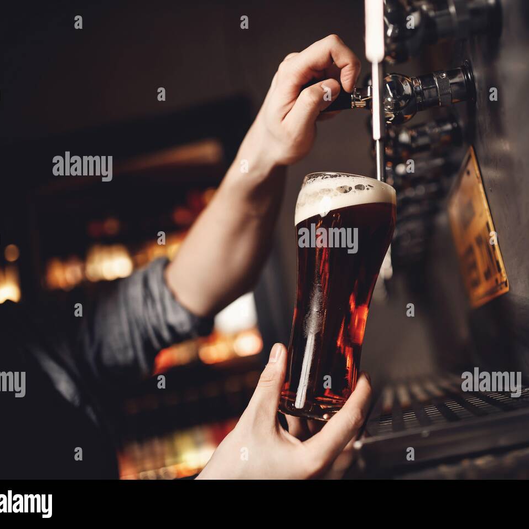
Estimate the extra distance from the camera to the spot at (x=123, y=319) compared with the beer glass at (x=335, y=287). Measure in inches. Answer in a sentence.
Answer: Seen from the camera, the spot at (x=123, y=319) lies further off than the beer glass at (x=335, y=287) by about 13.6 in.
Say which is more distant from the camera: the spot at (x=42, y=429) or the yellow label. Answer in a sentence.
Answer: Of the spot at (x=42, y=429) and the yellow label, the more remote from the camera is the spot at (x=42, y=429).
Compute the depth of the spot at (x=354, y=234) in camera coordinates. Measure in inches. Answer in a sentence.
Answer: From the viewpoint of this photo, the spot at (x=354, y=234) is 14.7 in away.
Kindly provide the distance between the beer glass at (x=335, y=287) and the yellow label at (x=476, y=235). Measure in inches. Answer in a sentence.
Answer: The direct distance between the beer glass at (x=335, y=287) and the yellow label at (x=476, y=235) works out to 6.7 in.
